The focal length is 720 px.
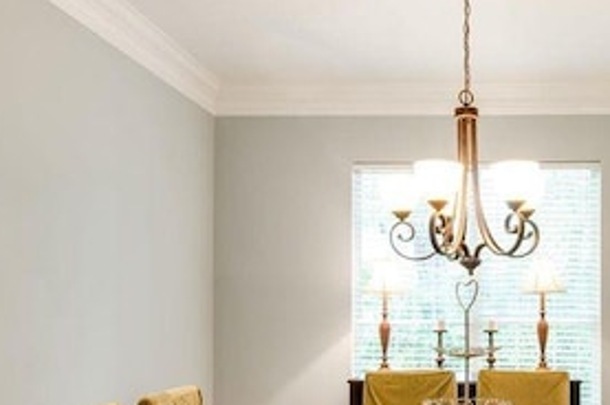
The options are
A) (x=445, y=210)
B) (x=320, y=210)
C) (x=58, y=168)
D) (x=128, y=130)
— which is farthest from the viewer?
(x=320, y=210)

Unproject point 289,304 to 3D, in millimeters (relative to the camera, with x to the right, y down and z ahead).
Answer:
(-79, 623, 4400)

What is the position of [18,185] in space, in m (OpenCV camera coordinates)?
(-0.98, -0.04, 2.86)

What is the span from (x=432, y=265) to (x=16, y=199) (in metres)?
2.33

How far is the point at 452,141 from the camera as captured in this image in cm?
430

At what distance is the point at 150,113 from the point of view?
3.89 metres

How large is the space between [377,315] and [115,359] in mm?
1560

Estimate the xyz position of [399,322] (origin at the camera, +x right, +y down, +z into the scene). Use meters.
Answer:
(0.57, 0.73, 4.29)

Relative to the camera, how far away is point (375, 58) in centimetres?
394

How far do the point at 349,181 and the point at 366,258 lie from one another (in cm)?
47

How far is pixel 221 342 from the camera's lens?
4.47 meters

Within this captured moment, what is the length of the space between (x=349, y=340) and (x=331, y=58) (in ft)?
5.25

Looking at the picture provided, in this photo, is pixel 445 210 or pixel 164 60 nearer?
pixel 445 210

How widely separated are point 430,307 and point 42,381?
2203 mm

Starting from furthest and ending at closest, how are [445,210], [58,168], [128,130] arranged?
[128,130] → [58,168] → [445,210]

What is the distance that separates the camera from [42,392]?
9.45 feet

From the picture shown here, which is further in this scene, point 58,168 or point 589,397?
point 589,397

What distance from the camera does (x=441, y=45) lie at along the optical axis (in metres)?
3.68

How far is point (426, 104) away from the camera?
433cm

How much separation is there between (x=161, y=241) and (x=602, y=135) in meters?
2.54

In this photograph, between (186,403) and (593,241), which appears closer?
(186,403)

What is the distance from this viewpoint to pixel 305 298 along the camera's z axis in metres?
4.38

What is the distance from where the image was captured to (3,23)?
288 centimetres
